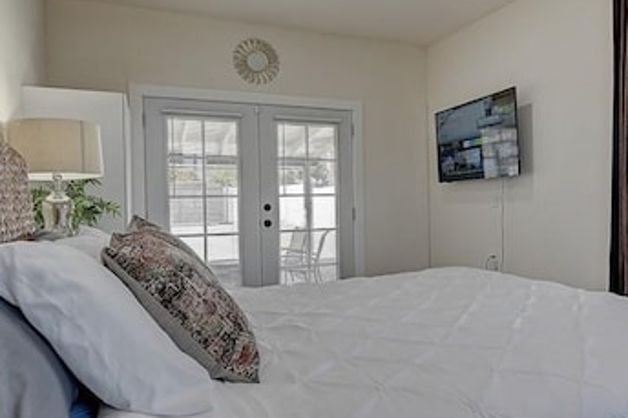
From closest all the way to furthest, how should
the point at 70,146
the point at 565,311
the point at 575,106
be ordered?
1. the point at 565,311
2. the point at 70,146
3. the point at 575,106

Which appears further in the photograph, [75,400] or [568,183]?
[568,183]

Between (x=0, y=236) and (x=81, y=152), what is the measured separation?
2.59ft

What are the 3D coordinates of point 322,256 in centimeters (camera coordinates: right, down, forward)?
(11, 44, 476)

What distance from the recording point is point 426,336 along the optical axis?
1.54 metres

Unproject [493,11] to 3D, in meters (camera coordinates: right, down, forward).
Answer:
(1.51, -1.65, 4.01)

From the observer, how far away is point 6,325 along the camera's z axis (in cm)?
92

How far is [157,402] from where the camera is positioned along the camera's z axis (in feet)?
3.38

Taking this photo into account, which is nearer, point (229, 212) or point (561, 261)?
point (561, 261)

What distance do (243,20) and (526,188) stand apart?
2758 mm

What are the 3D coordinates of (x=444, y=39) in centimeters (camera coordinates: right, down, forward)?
(128, -165, 473)

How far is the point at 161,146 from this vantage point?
4.35 meters

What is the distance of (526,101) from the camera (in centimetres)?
368

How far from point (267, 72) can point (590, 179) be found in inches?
111

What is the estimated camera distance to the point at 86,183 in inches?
130

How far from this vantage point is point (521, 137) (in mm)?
3721

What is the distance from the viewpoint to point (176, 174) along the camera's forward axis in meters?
4.40

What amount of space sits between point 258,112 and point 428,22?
1.70 m

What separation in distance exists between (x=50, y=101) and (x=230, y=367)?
2.58 metres

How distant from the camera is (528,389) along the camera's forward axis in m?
1.06

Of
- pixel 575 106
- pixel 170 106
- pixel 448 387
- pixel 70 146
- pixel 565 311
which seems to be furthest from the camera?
pixel 170 106

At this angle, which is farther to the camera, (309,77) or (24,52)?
(309,77)

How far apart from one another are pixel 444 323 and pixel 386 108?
3.53m
